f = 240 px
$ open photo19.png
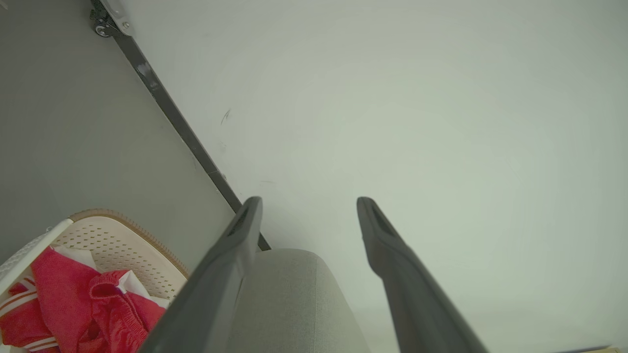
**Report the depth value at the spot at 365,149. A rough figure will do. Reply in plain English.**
Roughly 79 centimetres from the viewpoint.

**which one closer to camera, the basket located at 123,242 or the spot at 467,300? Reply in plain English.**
That would be the basket located at 123,242.

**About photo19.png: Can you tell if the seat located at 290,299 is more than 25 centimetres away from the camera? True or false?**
true

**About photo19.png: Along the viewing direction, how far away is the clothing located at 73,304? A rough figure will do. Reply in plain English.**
The clothing located at 73,304 sits about 34 centimetres away.

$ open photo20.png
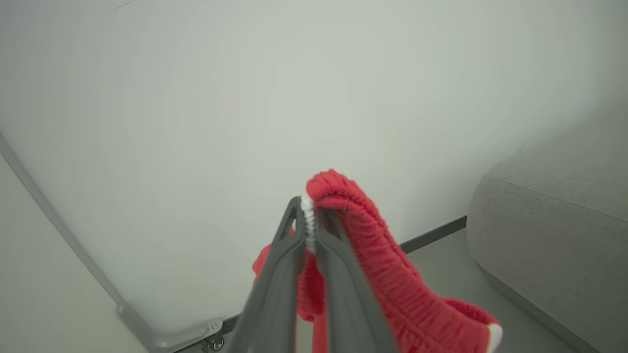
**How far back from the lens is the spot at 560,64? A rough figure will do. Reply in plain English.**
It's roughly 74 centimetres from the lens.

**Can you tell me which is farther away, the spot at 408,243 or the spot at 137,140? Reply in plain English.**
That's the spot at 408,243.

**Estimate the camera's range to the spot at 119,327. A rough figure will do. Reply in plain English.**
Close to 58 centimetres.

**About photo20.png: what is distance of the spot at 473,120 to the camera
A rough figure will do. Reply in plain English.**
The spot at 473,120 sits about 73 centimetres away.

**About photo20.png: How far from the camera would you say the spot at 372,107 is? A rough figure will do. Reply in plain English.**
The depth is 65 centimetres.

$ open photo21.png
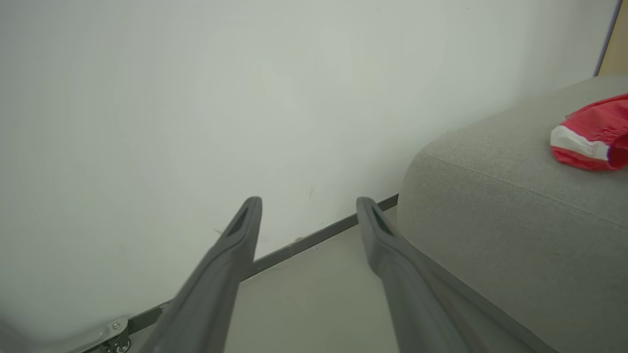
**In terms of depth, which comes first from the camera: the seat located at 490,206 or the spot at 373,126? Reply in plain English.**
The seat located at 490,206, by the look of it.

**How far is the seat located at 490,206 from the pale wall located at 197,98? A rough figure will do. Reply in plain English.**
I'd say 58 centimetres.

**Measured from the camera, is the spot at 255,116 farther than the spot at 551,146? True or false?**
true

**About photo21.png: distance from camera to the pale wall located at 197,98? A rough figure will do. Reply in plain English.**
Somewhere near 49 centimetres.

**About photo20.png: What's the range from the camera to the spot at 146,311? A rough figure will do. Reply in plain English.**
It's 66 centimetres away.

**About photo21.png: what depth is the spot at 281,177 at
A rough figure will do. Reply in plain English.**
That's 65 centimetres.

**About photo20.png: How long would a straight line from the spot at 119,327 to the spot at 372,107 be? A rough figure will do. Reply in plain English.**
Looks like 87 centimetres.

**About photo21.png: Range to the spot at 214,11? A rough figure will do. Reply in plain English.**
It's 45 centimetres away.

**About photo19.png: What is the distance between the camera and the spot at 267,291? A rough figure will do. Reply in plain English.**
It's roughly 65 centimetres from the lens.

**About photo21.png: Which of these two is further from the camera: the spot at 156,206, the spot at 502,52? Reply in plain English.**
That would be the spot at 502,52.

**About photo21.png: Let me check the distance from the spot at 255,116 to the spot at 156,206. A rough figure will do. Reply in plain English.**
About 30 centimetres, straight-line.

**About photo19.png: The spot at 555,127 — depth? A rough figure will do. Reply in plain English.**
Roughly 70 centimetres from the viewpoint.

